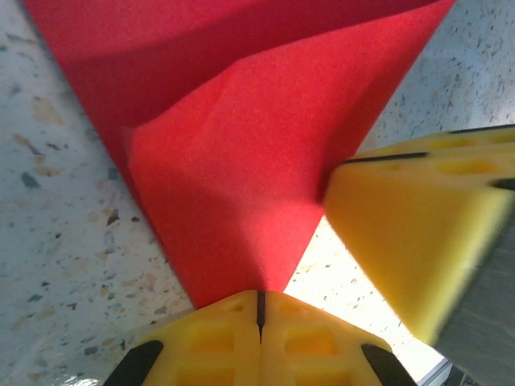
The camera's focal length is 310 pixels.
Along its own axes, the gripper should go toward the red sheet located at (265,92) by 0.001 meters right and 0.061 meters up.
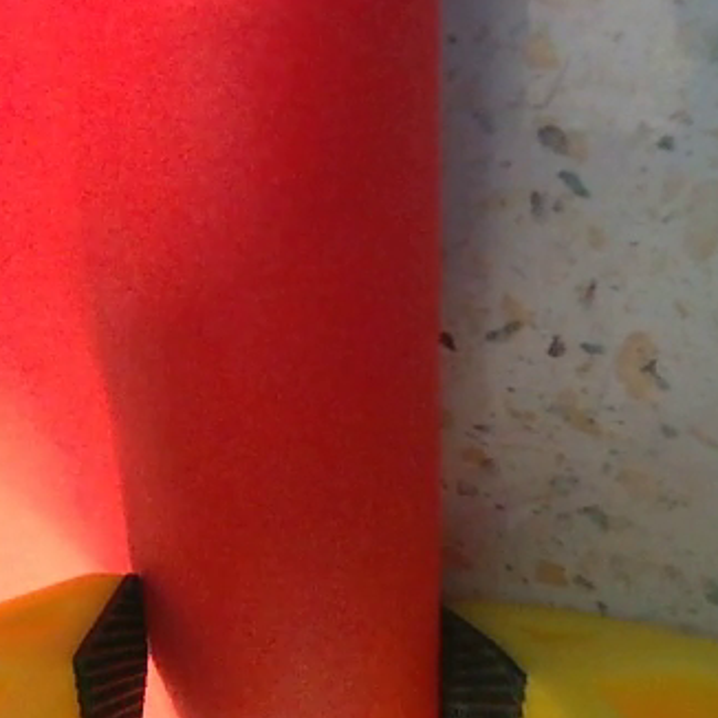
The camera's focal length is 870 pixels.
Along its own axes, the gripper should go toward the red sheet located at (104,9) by 0.014 meters left and 0.063 meters up.
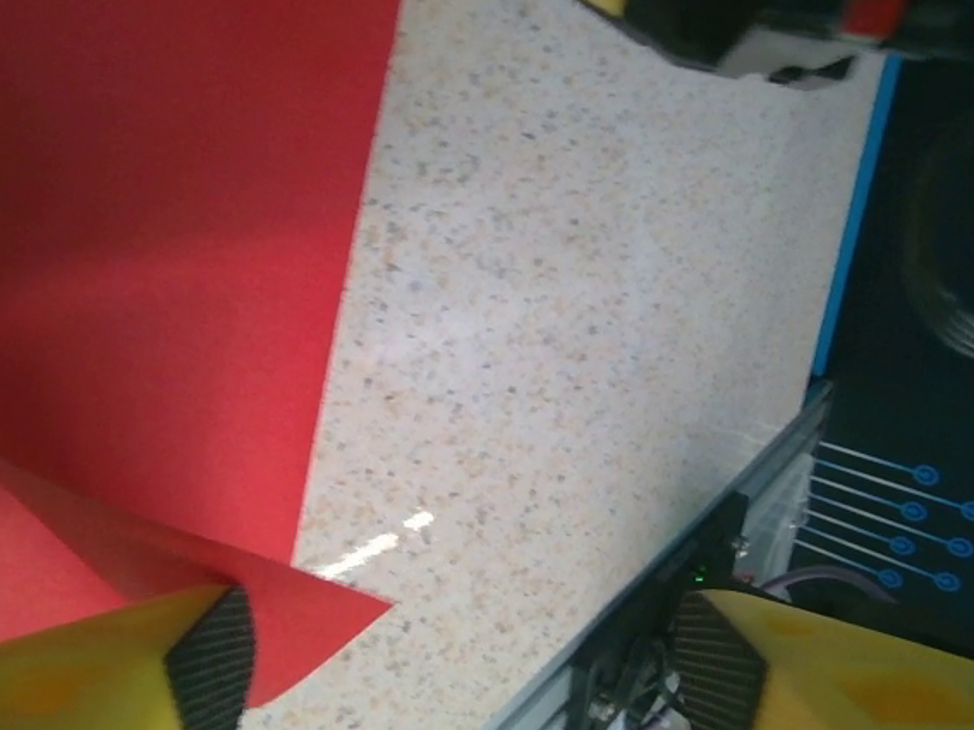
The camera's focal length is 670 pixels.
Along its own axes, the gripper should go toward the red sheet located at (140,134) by 0.054 meters left and 0.058 meters up.
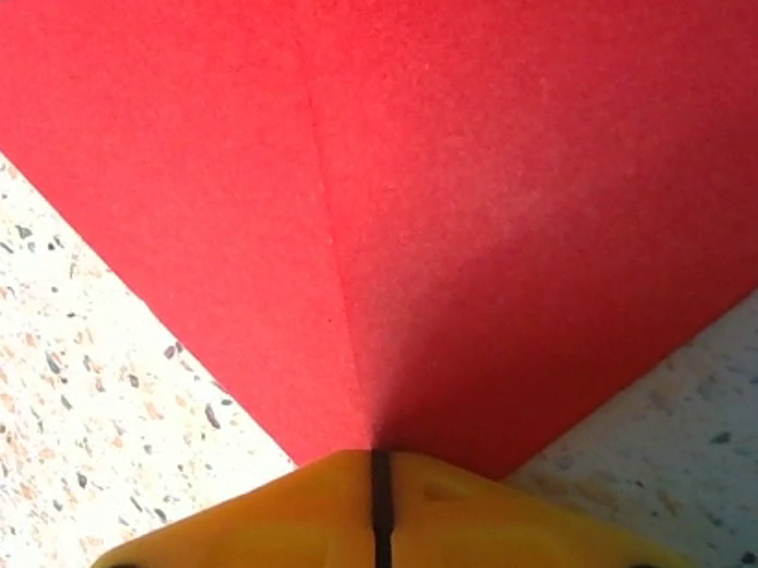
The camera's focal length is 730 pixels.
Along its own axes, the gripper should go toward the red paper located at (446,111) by 0.006 meters right and 0.050 meters up.
